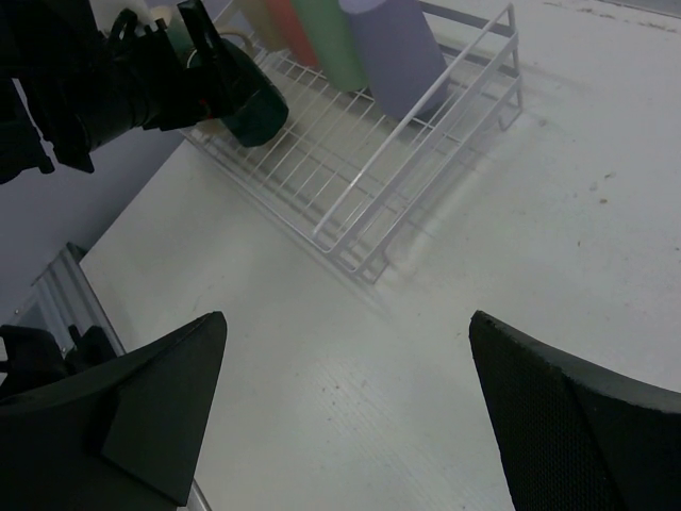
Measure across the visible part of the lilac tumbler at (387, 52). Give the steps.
Actual span ≈ 7.2 cm
Edges: (361, 62), (434, 36)
Apparent span = √((434 - 361)² + (62 - 36)²) = 77 px
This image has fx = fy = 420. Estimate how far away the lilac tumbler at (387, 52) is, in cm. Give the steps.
Depth = focal length × actual span / apparent span = 420 × 7.2 / 77 = 39.3 cm
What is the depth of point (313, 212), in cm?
51.9
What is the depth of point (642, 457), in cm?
6.1
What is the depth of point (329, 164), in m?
0.54
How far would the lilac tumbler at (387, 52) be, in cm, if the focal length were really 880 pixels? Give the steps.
Depth = focal length × actual span / apparent span = 880 × 7.2 / 77 = 82.3 cm
